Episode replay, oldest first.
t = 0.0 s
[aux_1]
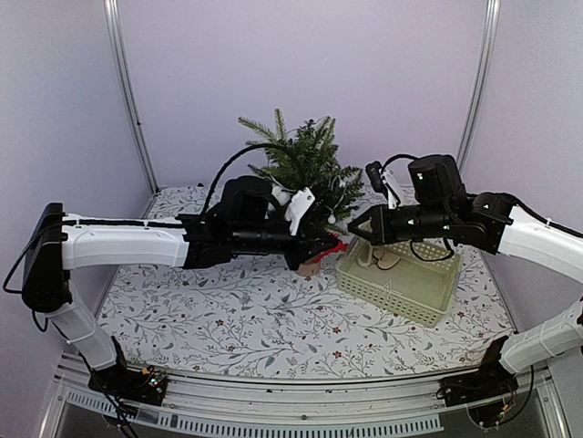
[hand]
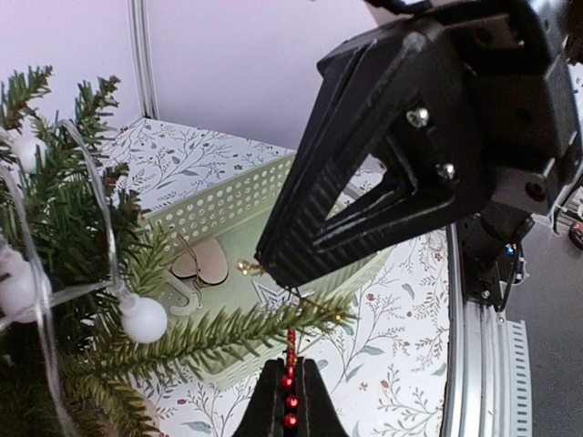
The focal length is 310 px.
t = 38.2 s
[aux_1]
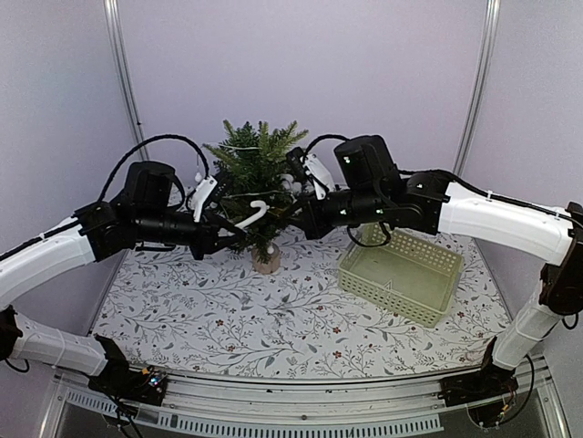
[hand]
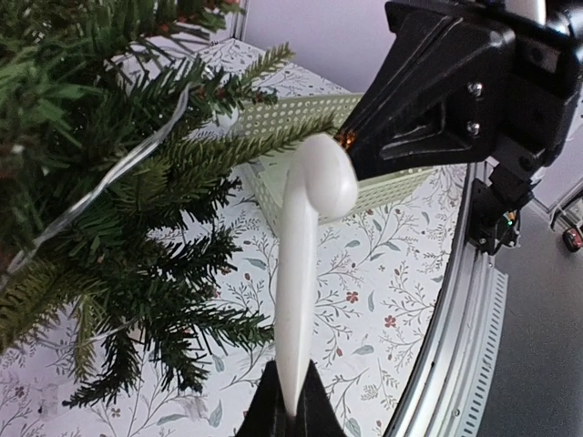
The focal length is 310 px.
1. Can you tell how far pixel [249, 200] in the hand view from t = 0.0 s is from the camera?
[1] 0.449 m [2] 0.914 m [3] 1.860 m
1
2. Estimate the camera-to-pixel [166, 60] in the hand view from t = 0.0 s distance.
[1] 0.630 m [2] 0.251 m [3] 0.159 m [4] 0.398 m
1
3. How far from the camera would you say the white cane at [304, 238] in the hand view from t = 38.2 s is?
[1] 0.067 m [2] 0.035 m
1
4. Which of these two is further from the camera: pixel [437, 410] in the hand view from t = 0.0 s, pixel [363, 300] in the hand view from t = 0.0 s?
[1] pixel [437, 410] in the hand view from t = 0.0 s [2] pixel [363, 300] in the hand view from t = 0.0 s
2
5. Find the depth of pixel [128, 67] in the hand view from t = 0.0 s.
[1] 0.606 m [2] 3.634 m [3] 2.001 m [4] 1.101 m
1
